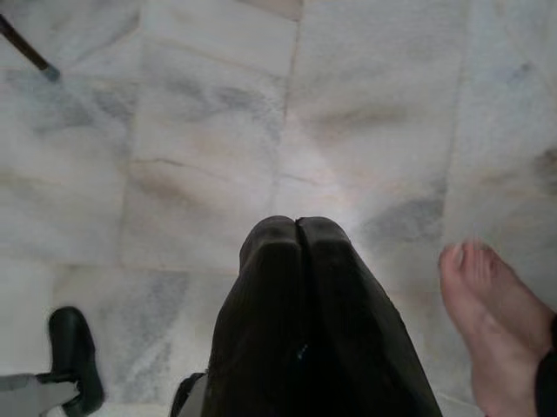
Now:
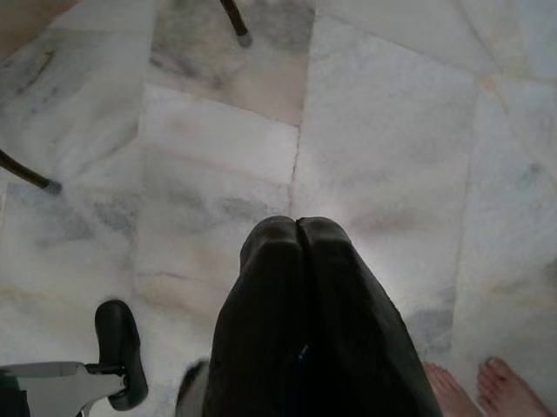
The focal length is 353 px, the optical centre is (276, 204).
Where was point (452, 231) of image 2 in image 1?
[445, 125]
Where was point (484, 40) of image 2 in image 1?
out of view
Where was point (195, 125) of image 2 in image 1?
[195, 17]
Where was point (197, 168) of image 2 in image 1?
[196, 59]
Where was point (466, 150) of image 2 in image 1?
[459, 48]
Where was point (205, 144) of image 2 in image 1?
[205, 35]
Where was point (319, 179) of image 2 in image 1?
[316, 72]
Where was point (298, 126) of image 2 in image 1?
[298, 21]
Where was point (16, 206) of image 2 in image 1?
[14, 92]
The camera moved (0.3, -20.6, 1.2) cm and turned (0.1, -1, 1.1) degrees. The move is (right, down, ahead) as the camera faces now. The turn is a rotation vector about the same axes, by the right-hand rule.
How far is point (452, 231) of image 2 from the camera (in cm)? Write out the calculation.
Match in image 1: (445, 125)
Lens distortion: small
Without the rotation = (445, 125) rotated by (-0.1, 1, -1.1) degrees = (451, 122)
Shift in y = 122 - 231 = -109 px
Pixels from centre = 122 - 204 = -82 px
Depth = (focal length * move down - pixels from centre * move ahead) / shift = (353 * (-20.6) - (-82) * 1.2) / (-109) = (-7271.8 - (-98.4)) / (-109) = -7173.4 / (-109) = 65.8 cm
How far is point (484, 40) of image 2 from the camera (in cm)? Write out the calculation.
Match in image 1: out of view, so can't triangulate
Depth ~ 67.4 cm
